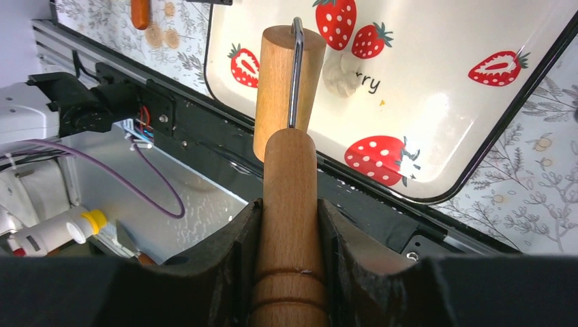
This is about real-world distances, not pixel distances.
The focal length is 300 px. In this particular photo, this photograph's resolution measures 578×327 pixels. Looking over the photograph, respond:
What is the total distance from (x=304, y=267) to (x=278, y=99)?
4.51 inches

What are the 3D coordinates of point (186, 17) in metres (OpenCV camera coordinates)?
(-0.148, -0.210, 0.411)

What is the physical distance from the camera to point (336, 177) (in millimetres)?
396

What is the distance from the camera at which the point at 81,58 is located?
0.57m

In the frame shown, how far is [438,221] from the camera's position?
13.82 inches

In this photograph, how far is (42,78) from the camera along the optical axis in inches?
15.83

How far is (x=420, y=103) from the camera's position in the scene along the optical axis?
0.31 meters

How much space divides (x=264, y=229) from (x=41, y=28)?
2.477ft

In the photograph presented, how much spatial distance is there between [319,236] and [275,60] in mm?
107

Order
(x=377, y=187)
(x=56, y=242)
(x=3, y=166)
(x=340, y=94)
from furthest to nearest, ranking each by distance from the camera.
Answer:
(x=56, y=242) > (x=3, y=166) > (x=377, y=187) > (x=340, y=94)

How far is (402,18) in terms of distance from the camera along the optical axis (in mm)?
287

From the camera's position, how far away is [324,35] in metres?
0.33

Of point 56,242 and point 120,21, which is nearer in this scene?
point 120,21

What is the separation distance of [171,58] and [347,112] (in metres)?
0.29

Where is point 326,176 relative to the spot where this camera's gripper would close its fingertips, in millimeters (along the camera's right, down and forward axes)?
(49, -5, 252)

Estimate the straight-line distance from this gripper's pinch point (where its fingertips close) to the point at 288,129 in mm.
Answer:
41

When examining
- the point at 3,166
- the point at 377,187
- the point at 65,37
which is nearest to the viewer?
the point at 377,187

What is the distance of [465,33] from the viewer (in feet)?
0.88

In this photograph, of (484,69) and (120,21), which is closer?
(484,69)

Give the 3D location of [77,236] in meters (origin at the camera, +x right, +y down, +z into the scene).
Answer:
(-0.561, 0.183, 0.764)

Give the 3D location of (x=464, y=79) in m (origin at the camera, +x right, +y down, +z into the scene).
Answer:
(0.167, -0.084, 0.282)

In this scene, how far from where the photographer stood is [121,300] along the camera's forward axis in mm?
36

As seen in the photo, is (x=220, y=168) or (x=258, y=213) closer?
(x=258, y=213)

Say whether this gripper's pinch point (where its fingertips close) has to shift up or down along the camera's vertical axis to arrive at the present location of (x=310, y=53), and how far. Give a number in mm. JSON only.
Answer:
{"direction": "up", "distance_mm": 85}

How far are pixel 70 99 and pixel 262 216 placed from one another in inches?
16.26

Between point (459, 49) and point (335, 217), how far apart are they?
0.25 m

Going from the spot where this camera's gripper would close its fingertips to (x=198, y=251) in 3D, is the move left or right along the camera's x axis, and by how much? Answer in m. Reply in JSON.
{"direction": "left", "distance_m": 0.025}
